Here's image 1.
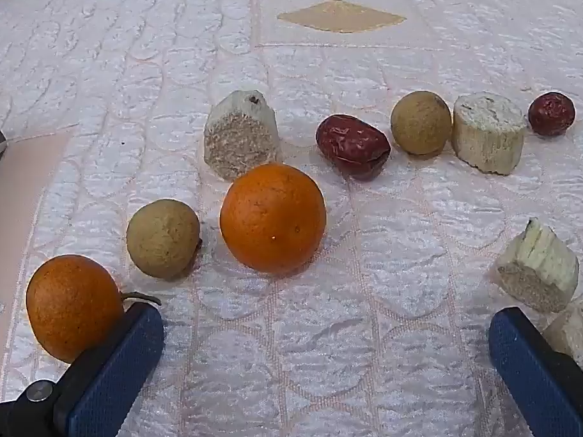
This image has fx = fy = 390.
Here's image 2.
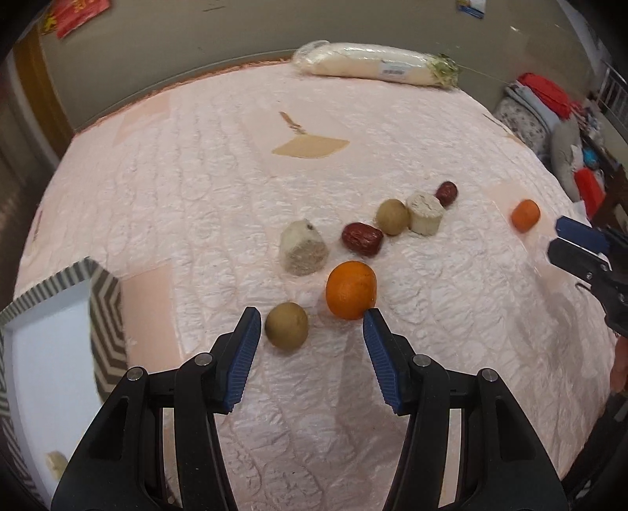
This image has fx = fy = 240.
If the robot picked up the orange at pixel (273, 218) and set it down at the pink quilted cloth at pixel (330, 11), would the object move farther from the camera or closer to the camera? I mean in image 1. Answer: Farther.
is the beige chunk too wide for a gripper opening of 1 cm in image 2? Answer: Yep.
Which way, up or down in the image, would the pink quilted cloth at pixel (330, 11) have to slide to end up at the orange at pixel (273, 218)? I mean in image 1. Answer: Down.
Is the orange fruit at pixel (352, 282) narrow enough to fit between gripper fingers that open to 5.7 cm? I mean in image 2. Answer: Yep.
